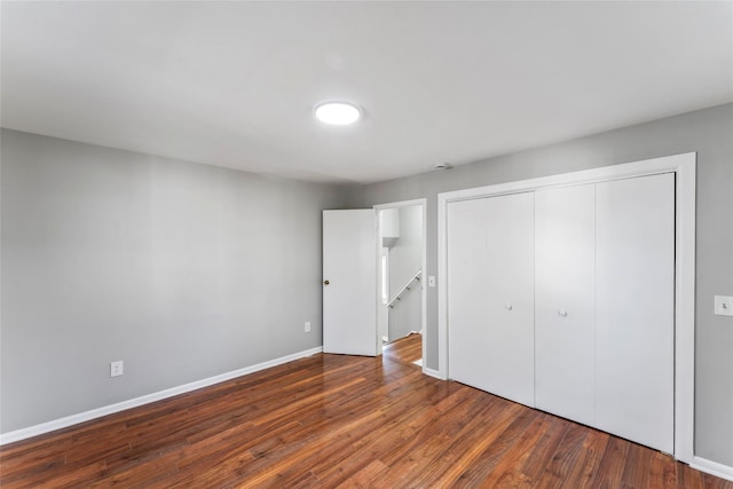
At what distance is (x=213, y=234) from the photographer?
10.6 feet

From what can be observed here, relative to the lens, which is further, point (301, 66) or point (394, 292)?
point (394, 292)

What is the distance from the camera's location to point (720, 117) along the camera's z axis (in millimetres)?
1860

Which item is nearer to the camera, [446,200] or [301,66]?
[301,66]

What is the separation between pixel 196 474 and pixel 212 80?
230cm

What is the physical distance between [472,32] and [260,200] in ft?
9.51

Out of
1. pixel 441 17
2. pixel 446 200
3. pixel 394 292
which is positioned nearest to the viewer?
pixel 441 17

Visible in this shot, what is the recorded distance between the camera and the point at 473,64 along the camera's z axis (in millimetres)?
1461

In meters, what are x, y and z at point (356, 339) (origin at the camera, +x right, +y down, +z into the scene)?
(-0.13, 1.26, 4.08)

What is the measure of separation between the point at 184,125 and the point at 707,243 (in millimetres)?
3488

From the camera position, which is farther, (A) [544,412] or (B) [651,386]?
(A) [544,412]

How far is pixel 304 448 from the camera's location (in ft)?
7.02

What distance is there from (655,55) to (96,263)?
387 centimetres

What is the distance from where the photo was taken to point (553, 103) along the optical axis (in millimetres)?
1852

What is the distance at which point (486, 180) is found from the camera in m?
2.97

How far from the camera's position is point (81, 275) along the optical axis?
2.48 meters

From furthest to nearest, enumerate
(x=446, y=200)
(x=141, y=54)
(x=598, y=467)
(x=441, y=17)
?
(x=446, y=200)
(x=598, y=467)
(x=141, y=54)
(x=441, y=17)

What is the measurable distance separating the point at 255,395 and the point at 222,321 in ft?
2.83

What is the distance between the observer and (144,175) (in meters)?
2.80

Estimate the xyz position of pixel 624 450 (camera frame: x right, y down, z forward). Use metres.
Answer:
(1.76, 1.40, 2.09)

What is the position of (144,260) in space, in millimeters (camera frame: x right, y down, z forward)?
(-2010, 145, 2793)

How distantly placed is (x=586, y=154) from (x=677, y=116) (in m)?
0.51

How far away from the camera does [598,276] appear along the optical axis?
7.66 feet
